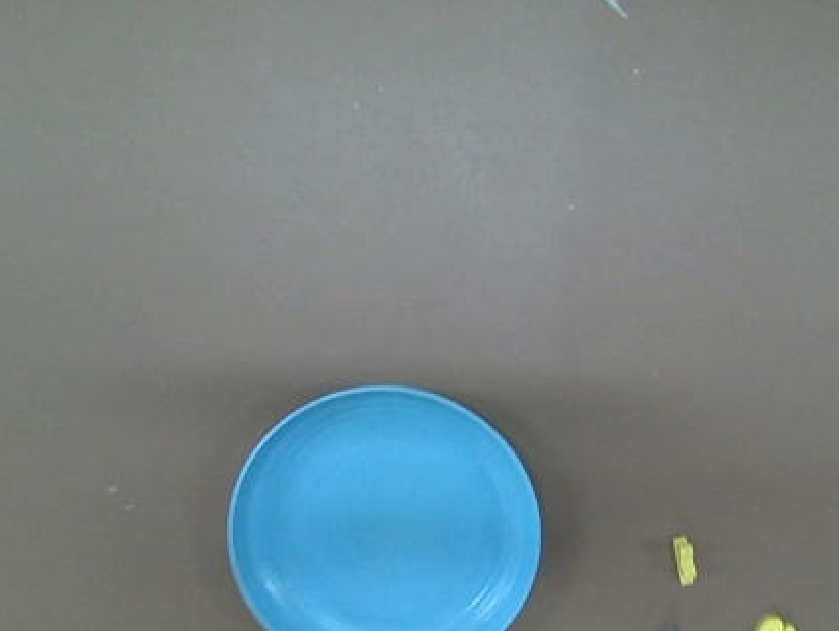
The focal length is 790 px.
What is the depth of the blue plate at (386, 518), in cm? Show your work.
Actual size ≈ 19.9 cm
Edges: (227, 533), (540, 533)
Apparent size = 540 - 227 = 313 px
Depth = focal length * actual size / apparent size = 790 * 19.9 / 313 = 50.2 cm
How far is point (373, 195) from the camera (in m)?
0.479
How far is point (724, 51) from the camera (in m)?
0.461
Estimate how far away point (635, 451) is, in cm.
51.3
